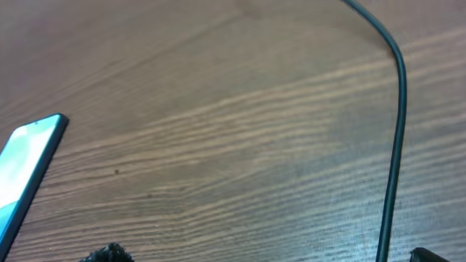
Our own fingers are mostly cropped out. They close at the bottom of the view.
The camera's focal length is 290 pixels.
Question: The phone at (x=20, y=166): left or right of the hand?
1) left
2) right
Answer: 1) left

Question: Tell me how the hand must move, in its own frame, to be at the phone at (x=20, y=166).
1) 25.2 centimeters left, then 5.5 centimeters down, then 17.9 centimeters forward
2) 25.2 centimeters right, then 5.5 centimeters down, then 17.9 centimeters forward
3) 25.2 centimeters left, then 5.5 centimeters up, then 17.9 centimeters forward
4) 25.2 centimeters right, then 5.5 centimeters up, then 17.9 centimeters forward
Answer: 1) 25.2 centimeters left, then 5.5 centimeters down, then 17.9 centimeters forward

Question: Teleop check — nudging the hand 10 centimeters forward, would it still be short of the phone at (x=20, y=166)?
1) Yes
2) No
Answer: 1) Yes

